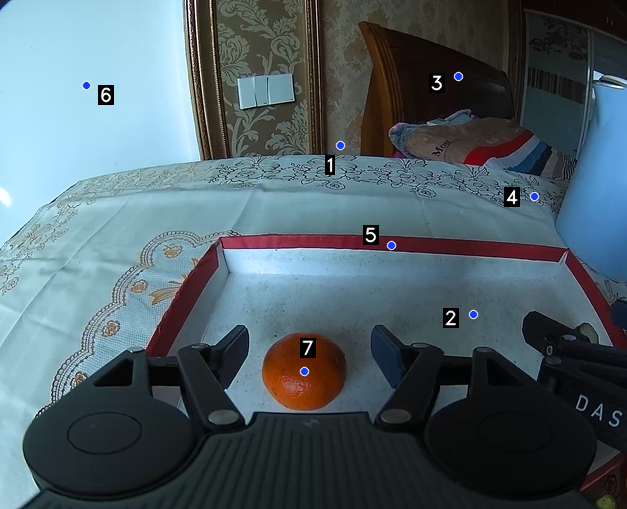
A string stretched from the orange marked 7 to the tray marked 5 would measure 124 millimeters.
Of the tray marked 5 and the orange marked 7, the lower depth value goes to the orange.
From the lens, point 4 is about 367 millimeters away.
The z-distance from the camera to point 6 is 469 millimeters.
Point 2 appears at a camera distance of 191 millimeters.
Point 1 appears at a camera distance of 1058 millimeters.
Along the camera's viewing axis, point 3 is 1188 millimeters out.
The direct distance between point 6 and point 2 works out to 872 millimeters.
